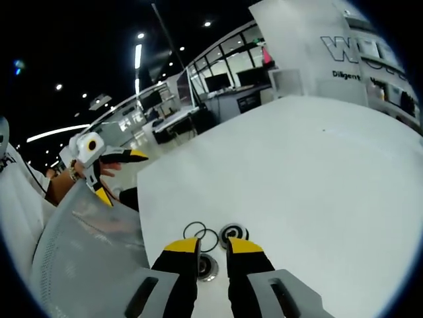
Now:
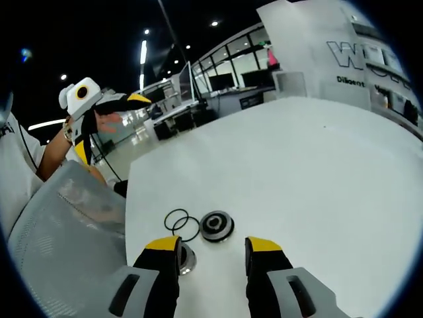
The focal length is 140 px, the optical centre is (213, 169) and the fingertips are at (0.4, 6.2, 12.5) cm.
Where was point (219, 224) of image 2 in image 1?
[236, 236]
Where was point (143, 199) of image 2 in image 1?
[158, 212]
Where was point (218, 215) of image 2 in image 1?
[235, 227]
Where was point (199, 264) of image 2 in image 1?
[221, 271]
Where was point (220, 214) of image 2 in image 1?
[236, 227]
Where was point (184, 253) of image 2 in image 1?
[209, 262]
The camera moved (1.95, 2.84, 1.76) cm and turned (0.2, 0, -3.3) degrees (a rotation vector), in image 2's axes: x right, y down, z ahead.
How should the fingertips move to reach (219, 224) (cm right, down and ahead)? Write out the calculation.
Same point in image 1: (236, 236)
Lens distortion: too large to triangulate
Estimated depth ≈ 15.7 cm
Right of the camera ≈ 0.7 cm
Down from the camera ≈ 6.6 cm
From the fingertips = (right, down, depth) - fingertips = (0.7, 6.6, 15.7) - (0.4, 6.2, 12.5) = (0.3, 0.4, 3.2) cm
Would closing now pinch that exact spot? no
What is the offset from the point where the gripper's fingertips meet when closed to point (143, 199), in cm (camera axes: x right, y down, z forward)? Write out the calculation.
Same point in image 1: (158, 212)
Lens distortion: too large to triangulate
Estimated depth ≈ 28.1 cm
Right of the camera ≈ -15.5 cm
Down from the camera ≈ 6.7 cm
From the fingertips = (right, down, depth) - fingertips = (-15.5, 6.7, 28.1) - (0.4, 6.2, 12.5) = (-15.9, 0.5, 15.6) cm
Would closing now pinch that exact spot? no
